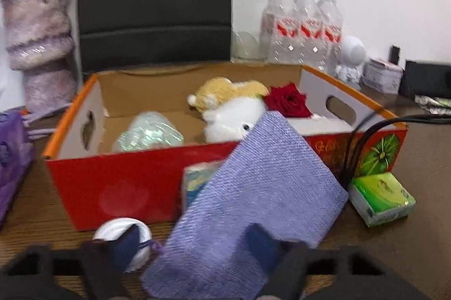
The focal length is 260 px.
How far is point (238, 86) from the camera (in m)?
0.31
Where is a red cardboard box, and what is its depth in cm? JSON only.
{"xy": [102, 185], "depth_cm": 16.5}
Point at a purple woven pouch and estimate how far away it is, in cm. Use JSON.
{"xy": [274, 182], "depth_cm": 16.2}
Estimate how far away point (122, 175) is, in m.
0.16
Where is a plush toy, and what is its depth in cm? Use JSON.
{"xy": [216, 91], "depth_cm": 31.9}
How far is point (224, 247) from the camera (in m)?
0.15
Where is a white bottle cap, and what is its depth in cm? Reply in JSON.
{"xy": [106, 228], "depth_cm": 17.7}
